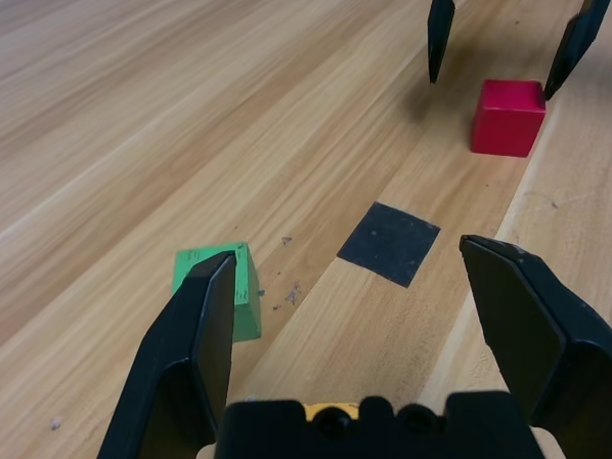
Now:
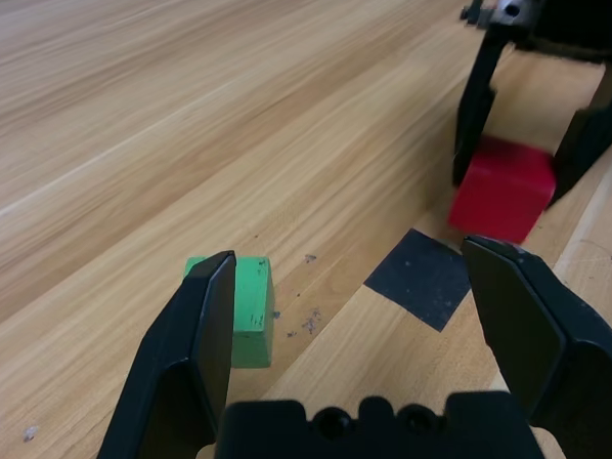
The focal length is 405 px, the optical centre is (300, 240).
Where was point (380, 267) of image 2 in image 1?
[349, 240]
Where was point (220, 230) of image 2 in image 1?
[203, 225]
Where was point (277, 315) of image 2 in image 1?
[262, 292]
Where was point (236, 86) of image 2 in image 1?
[202, 92]
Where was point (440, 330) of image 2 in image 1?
[407, 286]
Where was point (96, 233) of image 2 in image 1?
[90, 243]
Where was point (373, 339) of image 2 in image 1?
[348, 302]
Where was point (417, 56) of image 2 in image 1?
[368, 43]
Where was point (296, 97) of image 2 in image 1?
[259, 96]
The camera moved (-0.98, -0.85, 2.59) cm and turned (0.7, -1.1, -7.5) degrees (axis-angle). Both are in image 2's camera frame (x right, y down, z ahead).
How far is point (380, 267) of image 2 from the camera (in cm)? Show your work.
In image 1: (349, 240)
Lens distortion: small
Without the rotation = (349, 240) rotated by (-0.7, 1.1, 7.5) degrees = (356, 252)
Disparity in x = 356 - 380 = -24 px
Pixels from centre = 356 - 300 = 56 px
Depth = (focal length × move right - pixels from centre × move ahead) / disparity = (405 × (-0.98) - 56 × 2.59) / (-24) = (-396.9 - 145.04) / (-24) = -541.94 / (-24) = 22.6 cm
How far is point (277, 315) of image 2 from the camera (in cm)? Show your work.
In image 1: (262, 292)
Lens distortion: small
Without the rotation = (262, 292) rotated by (-0.7, 1.1, 7.5) degrees = (263, 292)
Disparity in y = 292 - 315 = -23 px
Pixels from centre = 292 - 240 = 52 px
Depth = (focal length × move down - pixels from centre × move ahead) / disparity = (405 × (-0.85) - 52 × 2.59) / (-23) = (-344.25 - 134.68) / (-23) = -478.93 / (-23) = 20.8 cm
